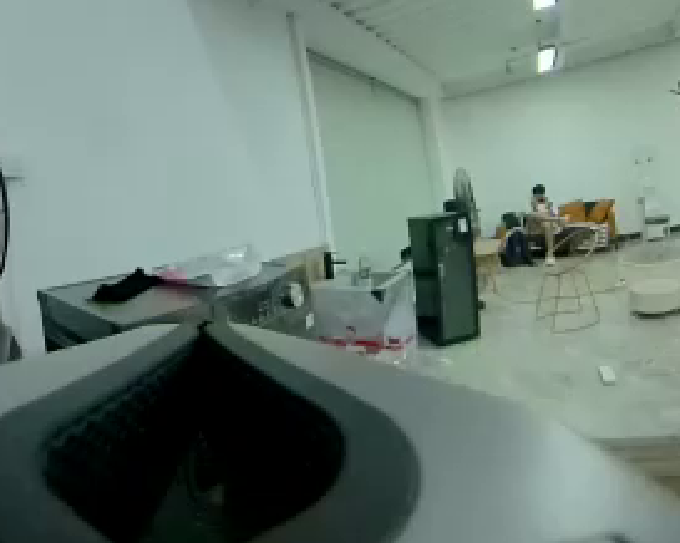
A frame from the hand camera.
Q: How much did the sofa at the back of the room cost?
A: Can't tell from the photo
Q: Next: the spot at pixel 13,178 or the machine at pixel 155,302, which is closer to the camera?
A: the machine at pixel 155,302
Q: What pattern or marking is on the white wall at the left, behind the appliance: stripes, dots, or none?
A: None, it's plain
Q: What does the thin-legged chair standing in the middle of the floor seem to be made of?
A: Metal wire
